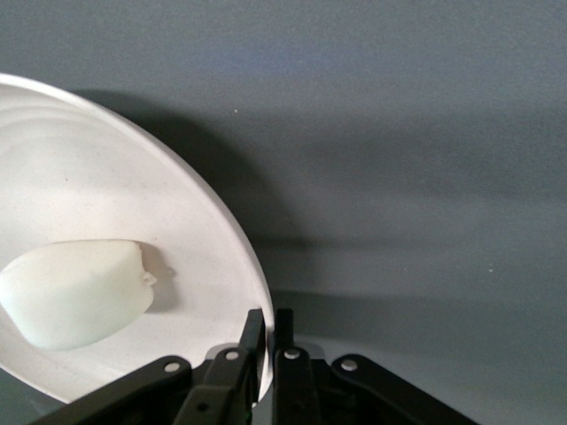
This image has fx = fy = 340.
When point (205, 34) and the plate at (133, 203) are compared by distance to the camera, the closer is point (205, 34).
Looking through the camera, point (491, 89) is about 11.2 cm away.
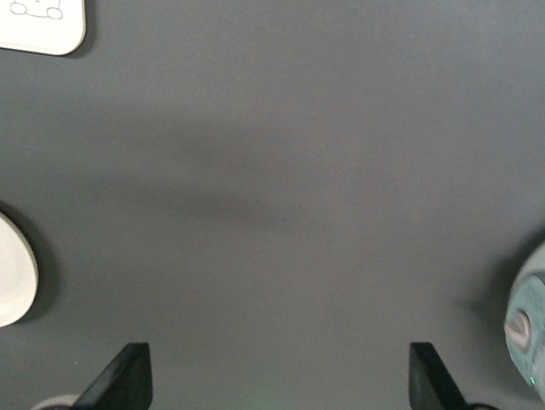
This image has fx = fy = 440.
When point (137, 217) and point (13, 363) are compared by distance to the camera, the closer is point (137, 217).
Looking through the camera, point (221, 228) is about 54.5 cm away.
